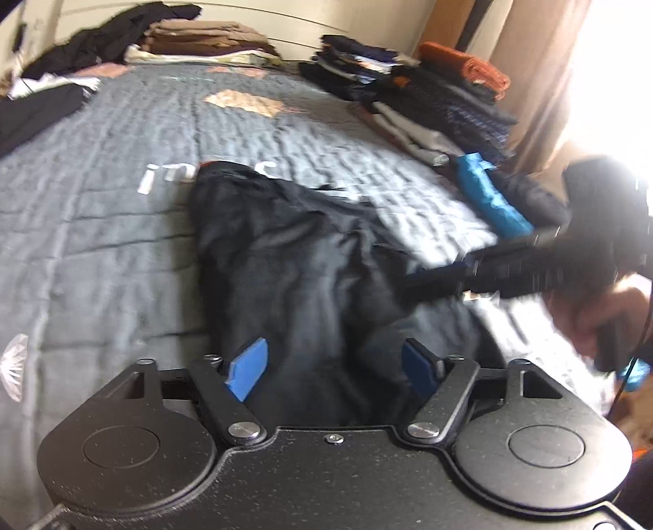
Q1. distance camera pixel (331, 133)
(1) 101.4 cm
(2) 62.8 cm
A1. 2

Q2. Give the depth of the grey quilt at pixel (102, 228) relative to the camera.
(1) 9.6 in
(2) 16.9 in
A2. 1

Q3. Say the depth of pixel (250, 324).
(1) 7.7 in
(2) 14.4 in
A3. 1

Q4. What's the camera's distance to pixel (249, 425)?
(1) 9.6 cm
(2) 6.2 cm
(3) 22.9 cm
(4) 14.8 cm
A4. 2

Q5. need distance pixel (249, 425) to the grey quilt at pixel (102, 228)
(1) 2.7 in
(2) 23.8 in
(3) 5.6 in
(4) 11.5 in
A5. 4

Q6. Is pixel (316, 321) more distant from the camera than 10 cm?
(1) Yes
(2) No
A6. 1

